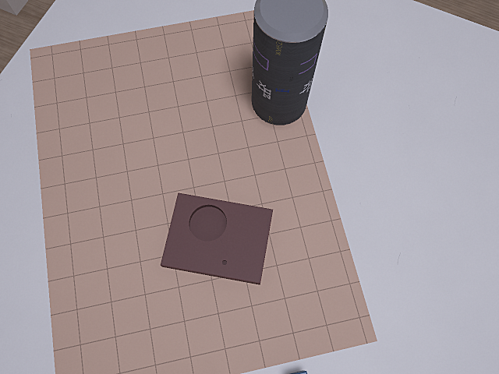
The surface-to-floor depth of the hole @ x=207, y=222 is 0.6 cm.
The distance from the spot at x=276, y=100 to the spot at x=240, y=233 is 11.8 cm.
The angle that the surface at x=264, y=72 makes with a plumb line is 0°.
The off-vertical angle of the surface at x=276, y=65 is 0°.
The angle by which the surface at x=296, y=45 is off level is 89°.
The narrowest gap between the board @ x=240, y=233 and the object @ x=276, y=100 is 8.3 cm.
